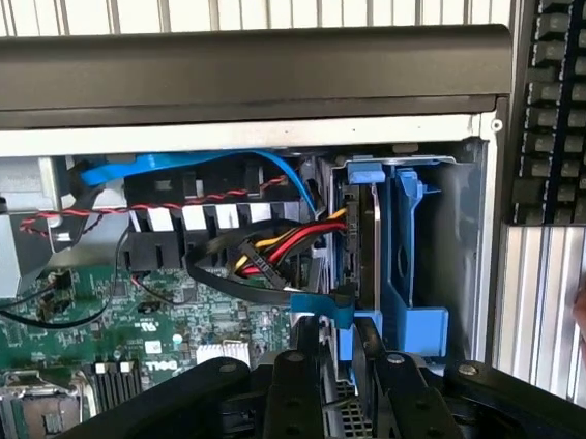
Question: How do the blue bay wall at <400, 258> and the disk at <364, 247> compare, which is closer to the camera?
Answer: disk

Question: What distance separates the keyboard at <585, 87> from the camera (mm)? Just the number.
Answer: 294

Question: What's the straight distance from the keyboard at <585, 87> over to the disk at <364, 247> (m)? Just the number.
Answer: 0.234

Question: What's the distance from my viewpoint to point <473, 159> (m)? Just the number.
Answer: 0.187

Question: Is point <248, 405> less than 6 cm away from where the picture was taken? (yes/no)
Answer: no

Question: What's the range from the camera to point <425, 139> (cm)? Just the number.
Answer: 17.1

